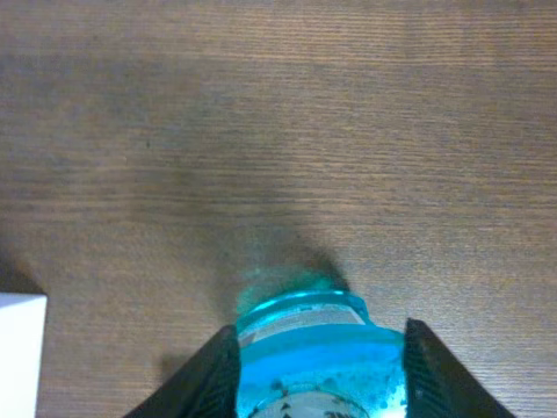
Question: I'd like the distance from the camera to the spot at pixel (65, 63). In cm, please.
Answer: 24.5

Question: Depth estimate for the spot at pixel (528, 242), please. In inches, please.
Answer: 8.9

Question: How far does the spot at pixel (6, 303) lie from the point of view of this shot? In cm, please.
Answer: 21.1

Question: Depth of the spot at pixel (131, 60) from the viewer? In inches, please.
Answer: 9.6

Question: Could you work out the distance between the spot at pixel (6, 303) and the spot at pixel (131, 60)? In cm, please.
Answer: 15.6

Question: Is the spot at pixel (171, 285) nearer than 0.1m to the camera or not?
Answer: nope

